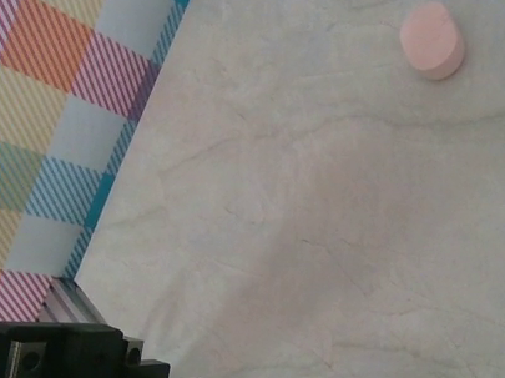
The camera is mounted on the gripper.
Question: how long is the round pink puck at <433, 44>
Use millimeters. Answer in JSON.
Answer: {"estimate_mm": 60}

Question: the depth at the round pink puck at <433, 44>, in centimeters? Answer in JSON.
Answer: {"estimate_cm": 36.9}

